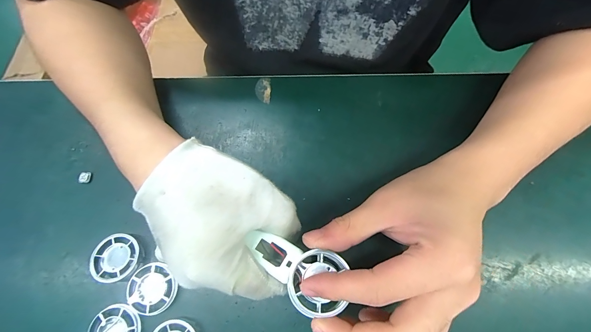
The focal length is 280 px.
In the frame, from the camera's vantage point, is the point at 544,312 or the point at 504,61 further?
the point at 504,61

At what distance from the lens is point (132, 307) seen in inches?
8.85

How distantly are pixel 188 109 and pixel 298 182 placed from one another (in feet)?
0.46

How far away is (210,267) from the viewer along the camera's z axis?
0.514 feet

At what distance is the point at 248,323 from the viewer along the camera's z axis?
0.23m

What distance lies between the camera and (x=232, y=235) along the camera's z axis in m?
0.16

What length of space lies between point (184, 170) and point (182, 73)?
0.71m

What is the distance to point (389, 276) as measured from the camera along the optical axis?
0.15 m

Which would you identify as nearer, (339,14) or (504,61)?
(339,14)

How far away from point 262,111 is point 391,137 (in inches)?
5.21

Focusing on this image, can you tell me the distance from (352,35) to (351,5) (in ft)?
0.11

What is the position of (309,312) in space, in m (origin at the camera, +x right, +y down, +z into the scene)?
(0.008, 0.089, 0.170)

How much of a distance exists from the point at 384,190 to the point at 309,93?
0.482ft

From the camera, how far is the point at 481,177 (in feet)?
0.63

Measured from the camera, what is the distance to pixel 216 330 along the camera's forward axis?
0.750 ft

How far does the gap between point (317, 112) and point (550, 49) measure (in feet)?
0.69

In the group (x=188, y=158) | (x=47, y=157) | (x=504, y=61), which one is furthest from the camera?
(x=504, y=61)

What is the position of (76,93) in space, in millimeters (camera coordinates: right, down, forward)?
(-169, -56, 216)

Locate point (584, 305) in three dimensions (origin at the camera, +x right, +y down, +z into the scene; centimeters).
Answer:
(24.4, 11.8, 23.7)

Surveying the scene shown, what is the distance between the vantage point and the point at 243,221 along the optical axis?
0.17 meters

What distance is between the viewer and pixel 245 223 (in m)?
0.17

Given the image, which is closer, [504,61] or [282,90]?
[282,90]

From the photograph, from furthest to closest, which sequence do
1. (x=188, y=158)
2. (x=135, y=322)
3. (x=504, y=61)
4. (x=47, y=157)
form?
(x=504, y=61) > (x=47, y=157) > (x=135, y=322) > (x=188, y=158)
